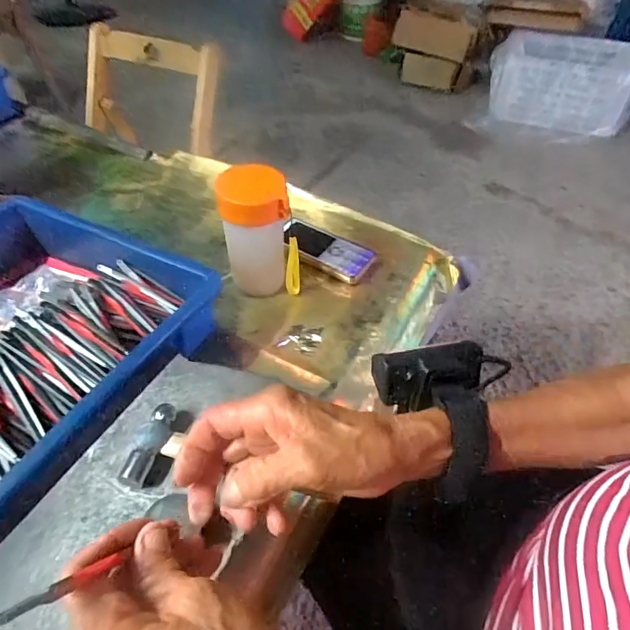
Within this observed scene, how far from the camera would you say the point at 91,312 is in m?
0.43

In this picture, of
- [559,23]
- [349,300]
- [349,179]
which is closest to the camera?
[349,300]

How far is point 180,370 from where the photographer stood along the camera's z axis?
0.40m

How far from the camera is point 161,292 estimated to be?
1.578 feet

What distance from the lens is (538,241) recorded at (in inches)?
56.57

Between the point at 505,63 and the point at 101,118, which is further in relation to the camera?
the point at 505,63

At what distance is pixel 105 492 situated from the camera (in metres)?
0.33

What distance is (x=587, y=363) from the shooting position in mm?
1152

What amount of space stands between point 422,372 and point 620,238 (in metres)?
1.49

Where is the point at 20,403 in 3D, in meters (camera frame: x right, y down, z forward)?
(-0.230, 0.069, 0.374)

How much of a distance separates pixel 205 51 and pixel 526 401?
100.2 centimetres

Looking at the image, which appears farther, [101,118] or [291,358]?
[101,118]

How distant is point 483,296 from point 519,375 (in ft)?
0.80

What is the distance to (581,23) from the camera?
2.00 m

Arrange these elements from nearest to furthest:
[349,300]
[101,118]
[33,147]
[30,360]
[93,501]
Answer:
[93,501] → [30,360] → [349,300] → [33,147] → [101,118]

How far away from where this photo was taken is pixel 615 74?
183.0 centimetres

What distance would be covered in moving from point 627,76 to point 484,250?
1.10m

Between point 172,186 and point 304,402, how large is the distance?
0.52 meters

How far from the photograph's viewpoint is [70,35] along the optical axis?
7.115 ft

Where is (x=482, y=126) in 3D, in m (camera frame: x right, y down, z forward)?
(0.659, -0.742, 1.882)

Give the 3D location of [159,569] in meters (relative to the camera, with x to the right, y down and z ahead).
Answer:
(-0.071, 0.116, 0.218)

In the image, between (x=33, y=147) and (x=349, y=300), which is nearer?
(x=349, y=300)

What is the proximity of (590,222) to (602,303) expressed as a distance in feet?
1.28
